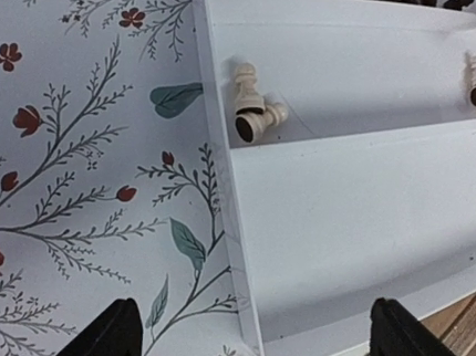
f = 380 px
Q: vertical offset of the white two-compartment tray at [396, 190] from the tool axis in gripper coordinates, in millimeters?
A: 42 down
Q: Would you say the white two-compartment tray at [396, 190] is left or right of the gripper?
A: right
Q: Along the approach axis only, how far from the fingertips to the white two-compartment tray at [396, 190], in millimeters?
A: 121
